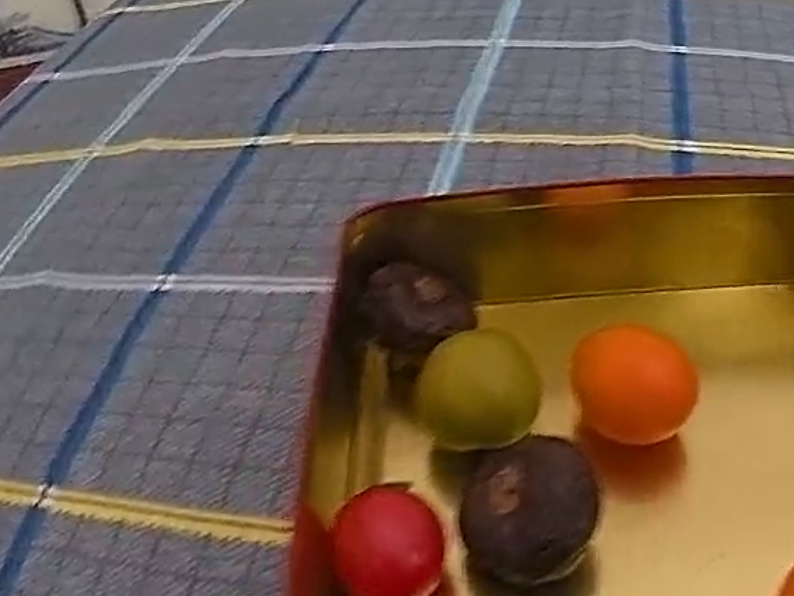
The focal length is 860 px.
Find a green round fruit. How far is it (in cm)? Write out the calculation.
Pixel: (481, 382)
Edge pixels: (415, 389), (541, 389)
Span in the image = 541 - 415 = 126 px
Actual span ≈ 3.6 cm
Distance from the camera = focal length * actual span / span in the image = 860 * 3.6 / 126 = 24.6 cm
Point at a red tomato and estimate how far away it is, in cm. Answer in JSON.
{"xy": [387, 540], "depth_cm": 21.1}
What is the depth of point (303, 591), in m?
0.18
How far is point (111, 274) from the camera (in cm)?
34.2
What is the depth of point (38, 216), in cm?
38.3
